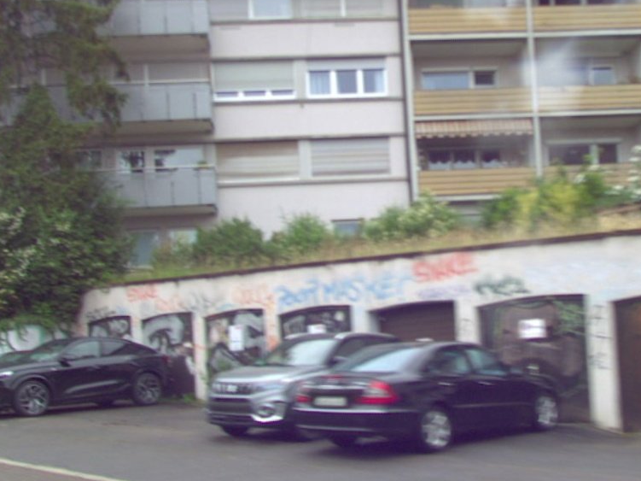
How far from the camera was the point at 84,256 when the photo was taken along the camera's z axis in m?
23.7

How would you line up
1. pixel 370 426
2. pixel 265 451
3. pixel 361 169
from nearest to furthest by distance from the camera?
1. pixel 370 426
2. pixel 265 451
3. pixel 361 169

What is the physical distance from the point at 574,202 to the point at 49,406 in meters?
13.0

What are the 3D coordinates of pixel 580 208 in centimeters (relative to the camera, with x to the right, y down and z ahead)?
(627, -75, 2048)

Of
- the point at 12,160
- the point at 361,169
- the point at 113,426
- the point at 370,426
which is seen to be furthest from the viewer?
the point at 361,169

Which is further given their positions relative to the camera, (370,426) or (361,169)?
(361,169)

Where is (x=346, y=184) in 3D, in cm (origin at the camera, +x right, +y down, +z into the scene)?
(96, -186, 3019)

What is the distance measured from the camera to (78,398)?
1821cm

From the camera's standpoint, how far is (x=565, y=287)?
14.0 m

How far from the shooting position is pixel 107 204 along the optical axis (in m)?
24.6

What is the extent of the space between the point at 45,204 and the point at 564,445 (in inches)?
646

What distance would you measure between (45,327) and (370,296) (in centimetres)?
1071

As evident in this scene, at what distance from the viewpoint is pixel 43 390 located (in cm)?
1765

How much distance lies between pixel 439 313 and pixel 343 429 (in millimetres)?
5968

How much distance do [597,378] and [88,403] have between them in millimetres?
10784

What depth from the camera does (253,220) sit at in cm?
2987

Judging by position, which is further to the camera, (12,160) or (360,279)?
(12,160)

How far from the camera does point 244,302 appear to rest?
63.5 feet

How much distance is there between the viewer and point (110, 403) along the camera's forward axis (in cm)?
1882

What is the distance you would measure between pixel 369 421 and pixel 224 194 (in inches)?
802

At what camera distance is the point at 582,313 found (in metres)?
13.8

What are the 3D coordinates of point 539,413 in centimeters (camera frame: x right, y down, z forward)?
(335, 255, 1267)

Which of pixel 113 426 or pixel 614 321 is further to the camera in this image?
pixel 113 426
